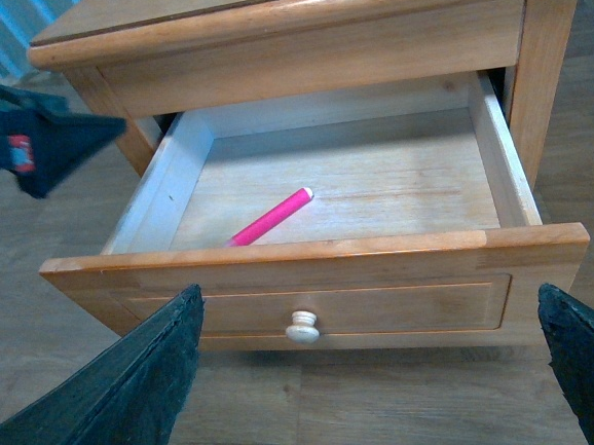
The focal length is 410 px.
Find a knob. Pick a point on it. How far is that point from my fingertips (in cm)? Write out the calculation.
Where the fingertips would meet: at (361, 295), depth ~ 10.0 cm
Knob: at (302, 332), depth ~ 29.4 cm
Forward = object depth - fingertip depth = 29.4 - 10.0 = 19.4 cm
Right of the fingertips ~ -2.7 cm
Down from the fingertips ~ 7.0 cm
Straight-line distance = sqrt(forward**2 + right**2 + down**2) = sqrt(19.4**2 + (-2.7)**2 + 7.0**2) = 20.8 cm
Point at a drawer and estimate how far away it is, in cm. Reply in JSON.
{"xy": [421, 245], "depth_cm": 24.4}
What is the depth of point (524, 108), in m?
0.378
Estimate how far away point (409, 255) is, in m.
0.245
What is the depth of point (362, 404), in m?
0.580
